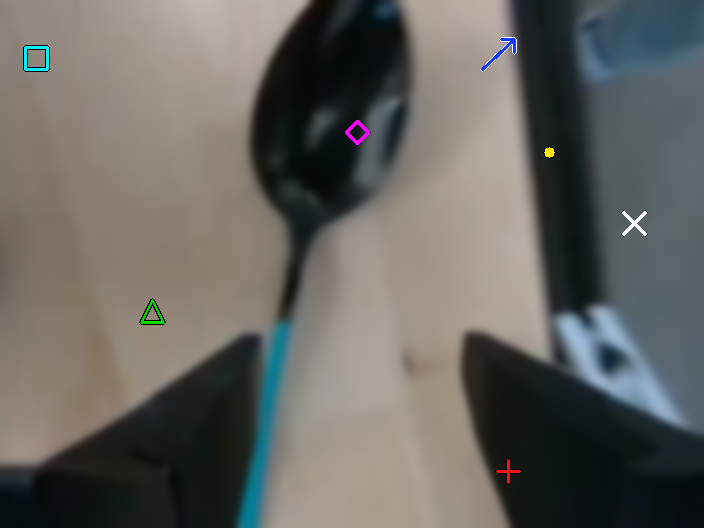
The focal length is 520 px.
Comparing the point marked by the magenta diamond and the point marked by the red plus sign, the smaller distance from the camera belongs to the point marked by the red plus sign.
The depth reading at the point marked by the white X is 94.7 centimeters.
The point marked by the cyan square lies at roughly 13.9 centimeters from the camera.
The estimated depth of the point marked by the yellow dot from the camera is 17.3 centimeters.
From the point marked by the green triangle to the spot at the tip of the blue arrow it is 14.0 centimeters.
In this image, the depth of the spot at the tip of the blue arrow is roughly 16.3 centimeters.
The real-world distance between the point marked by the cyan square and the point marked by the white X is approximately 100.0 centimeters.
